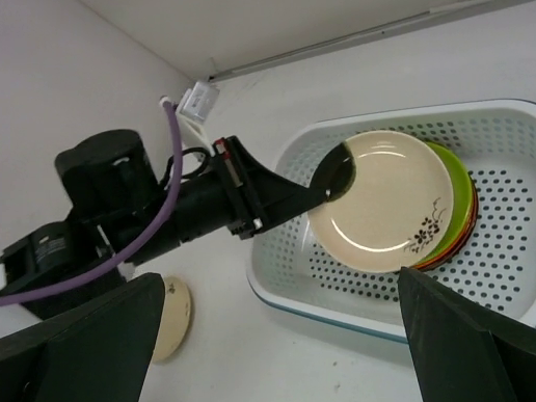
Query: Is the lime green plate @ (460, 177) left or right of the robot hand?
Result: It's right for the lime green plate @ (460, 177).
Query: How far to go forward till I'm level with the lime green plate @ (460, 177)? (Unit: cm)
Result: Roughly 23.5 centimetres.
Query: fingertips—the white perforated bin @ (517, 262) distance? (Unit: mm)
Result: About 347 millimetres.
